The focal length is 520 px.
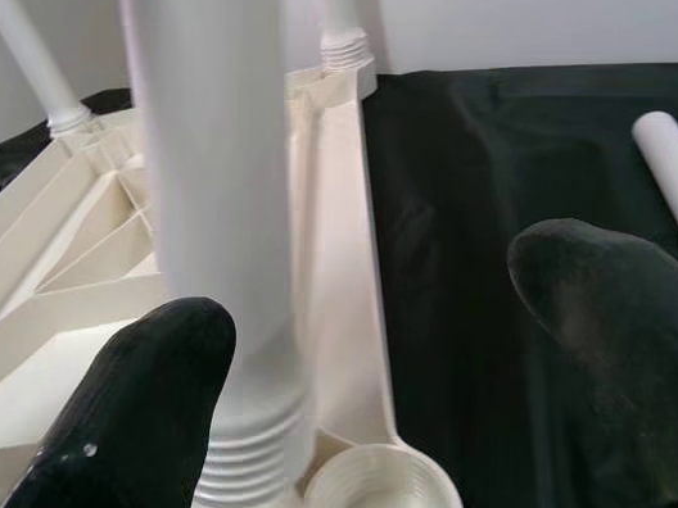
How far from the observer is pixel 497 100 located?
0.502 m

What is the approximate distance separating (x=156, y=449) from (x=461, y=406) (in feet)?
0.640

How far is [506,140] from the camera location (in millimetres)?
461

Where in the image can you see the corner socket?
(380, 499)

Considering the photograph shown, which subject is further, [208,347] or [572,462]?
[572,462]

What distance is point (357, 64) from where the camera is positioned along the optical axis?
53.3 centimetres

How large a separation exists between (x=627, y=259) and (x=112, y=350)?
0.076 m

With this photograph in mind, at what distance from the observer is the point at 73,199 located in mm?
441

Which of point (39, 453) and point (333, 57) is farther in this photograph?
point (333, 57)

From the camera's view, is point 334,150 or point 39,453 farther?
point 334,150

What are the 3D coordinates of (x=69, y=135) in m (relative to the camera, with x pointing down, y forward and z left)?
(-0.114, 0.490, 0.259)

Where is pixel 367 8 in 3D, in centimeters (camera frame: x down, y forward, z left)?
(-24.6, 51.5, -2.9)

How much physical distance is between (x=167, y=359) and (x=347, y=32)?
1.694 feet

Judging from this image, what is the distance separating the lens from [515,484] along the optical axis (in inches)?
8.28

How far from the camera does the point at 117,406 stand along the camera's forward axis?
0.065 metres

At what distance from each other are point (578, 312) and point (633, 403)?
0.053 feet

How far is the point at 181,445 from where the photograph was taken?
2.90 inches

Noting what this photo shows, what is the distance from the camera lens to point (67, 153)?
484 millimetres
